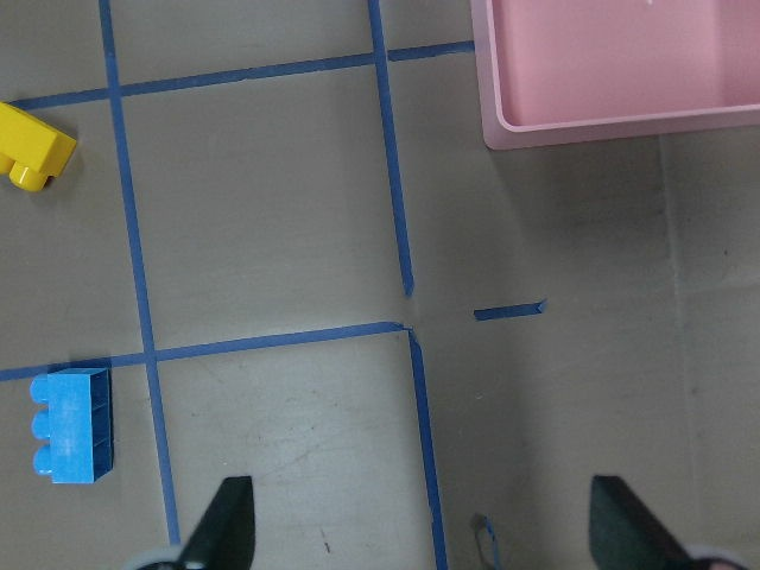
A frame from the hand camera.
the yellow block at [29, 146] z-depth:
46.5 cm
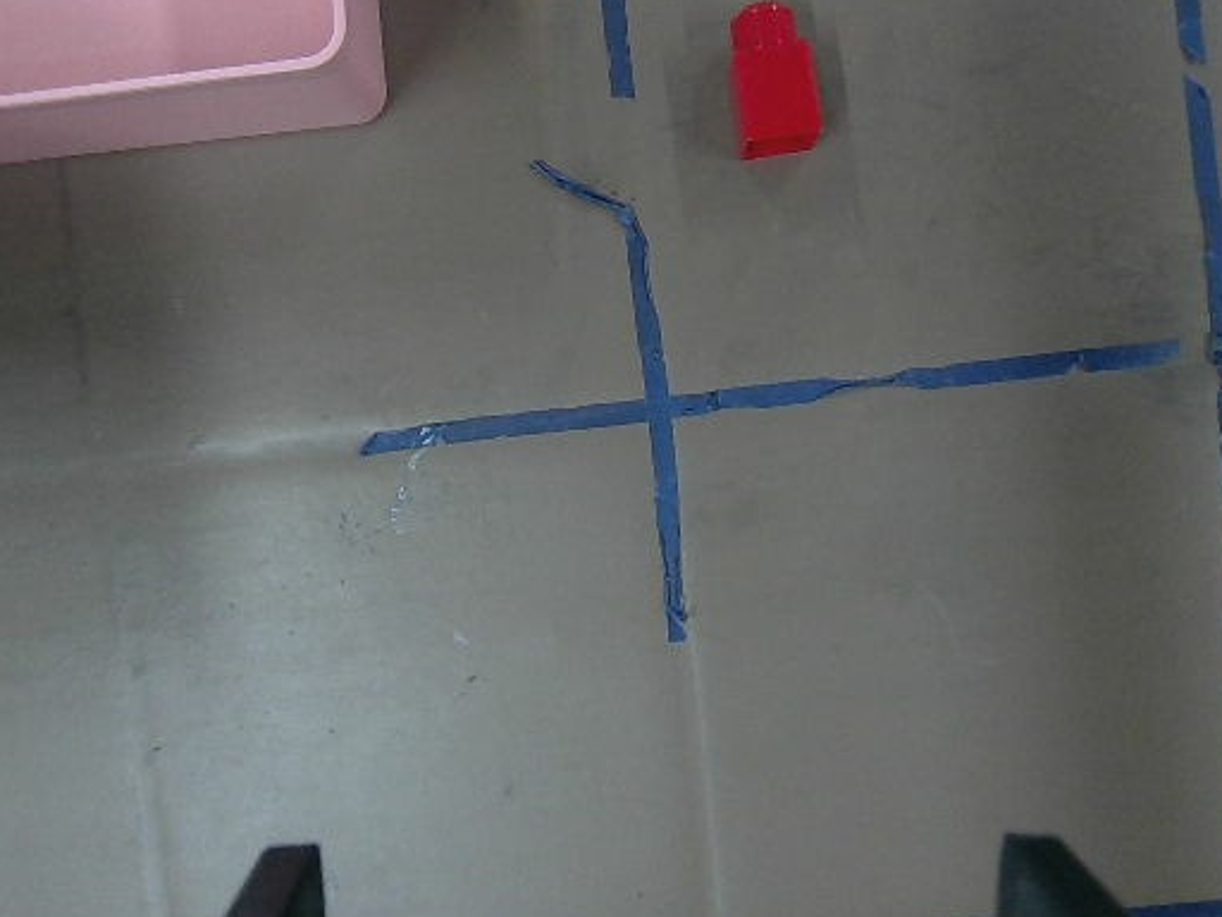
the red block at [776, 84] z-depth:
44.3 cm
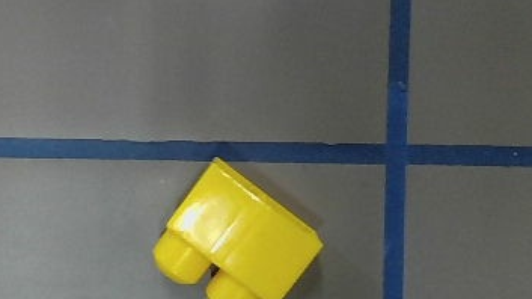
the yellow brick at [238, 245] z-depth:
31.9 cm
